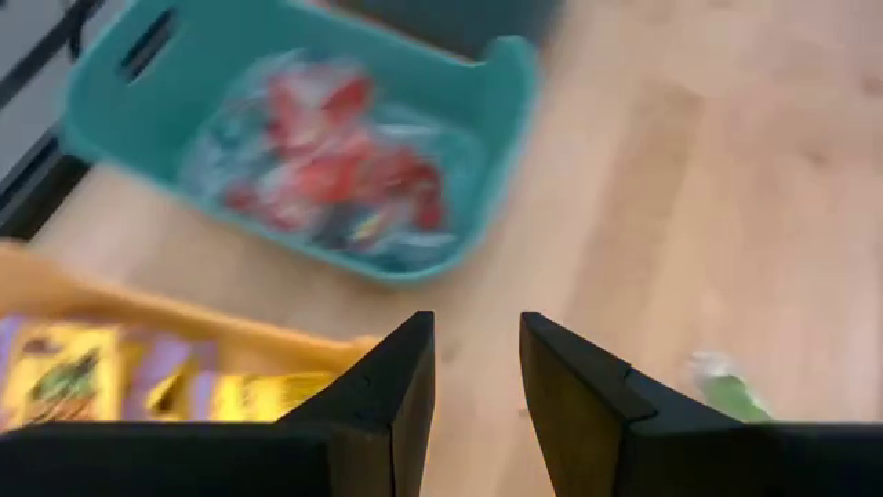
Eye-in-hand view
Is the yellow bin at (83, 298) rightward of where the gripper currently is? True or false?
false

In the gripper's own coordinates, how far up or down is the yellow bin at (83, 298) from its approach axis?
down 0.035 m

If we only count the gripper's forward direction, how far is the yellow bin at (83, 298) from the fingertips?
0.089 m

